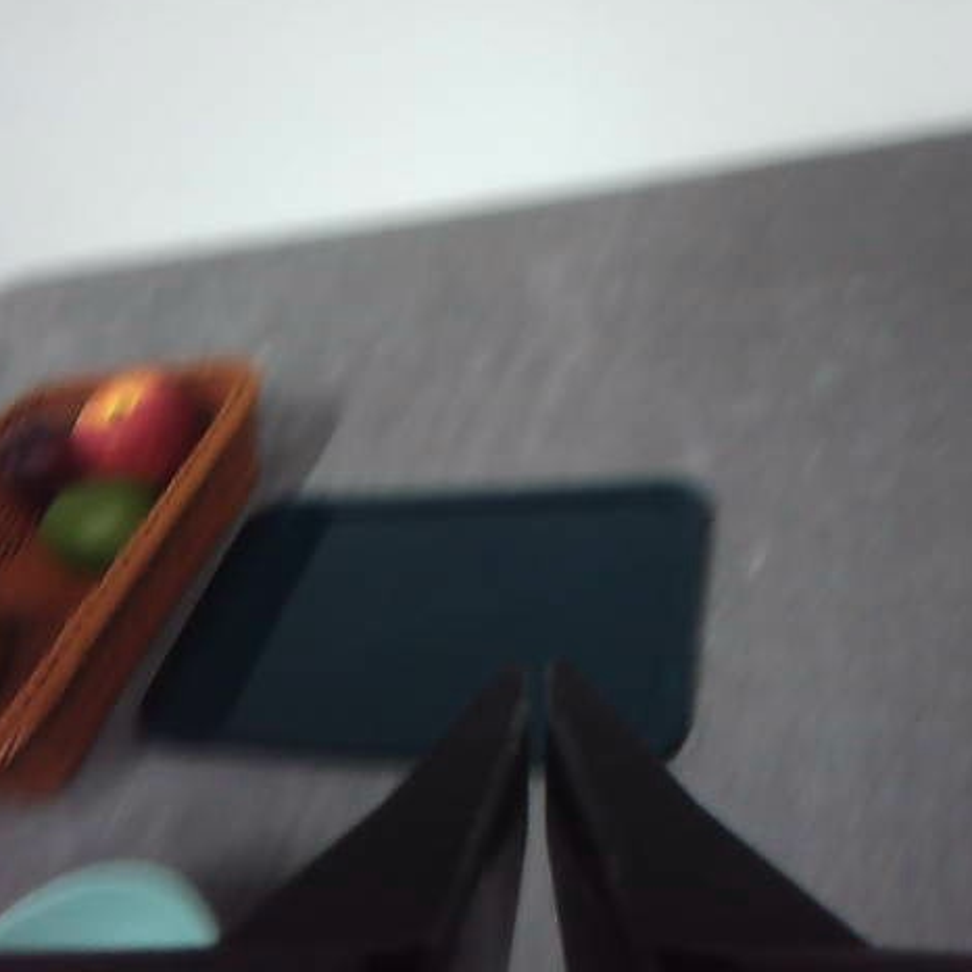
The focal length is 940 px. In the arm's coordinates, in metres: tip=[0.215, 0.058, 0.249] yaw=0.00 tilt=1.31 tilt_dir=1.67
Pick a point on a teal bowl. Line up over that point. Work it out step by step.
Teal bowl: at (119, 904)
Going straight down, the gripper lands: below the image
Gap right in the image ≈ -0.214 m
Gap up in the image ≈ 0.093 m
Image right, in the arm's axes = (cos(yaw), sin(yaw)) = (cos(0.00), sin(0.00)) = (1.000, 0.000)
Image up, in the arm's axes = (-sin(yaw), cos(yaw)) = (0.000, 1.000)
Move = gap right × image right + gap up × image up = -0.214 × (1.000, 0.000) + 0.093 × (0.000, 1.000) = (-0.214, 0.093) m
New position = tip + move = (0.215, 0.058) + (-0.214, 0.093) = (0.001, 0.151) m
Distance to move = √((-0.214)² + 0.093²) = 0.233 m
Lined up already (within 0.02 m)? 0.233 ≥ 0.02, so no
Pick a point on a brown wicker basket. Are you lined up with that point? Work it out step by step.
Brown wicker basket: at (86, 628)
Going straight down, the gripper lands: below the image
Gap right in the image ≈ -0.264 m
Gap up in the image ≈ 0.215 m
Image right, in the arm's axes = (cos(yaw), sin(yaw)) = (cos(0.00), sin(0.00)) = (1.000, 0.000)
Image up, in the arm's axes = (-sin(yaw), cos(yaw)) = (0.000, 1.000)
Move = gap right × image right + gap up × image up = -0.264 × (1.000, 0.000) + 0.215 × (0.000, 1.000) = (-0.264, 0.215) m
New position = tip + move = (0.215, 0.058) + (-0.264, 0.215) = (-0.049, 0.273) m
Distance to move = √((-0.264)² + 0.215²) = 0.340 m
Lined up (within 0.02 m)? 0.340 ≥ 0.02, so no
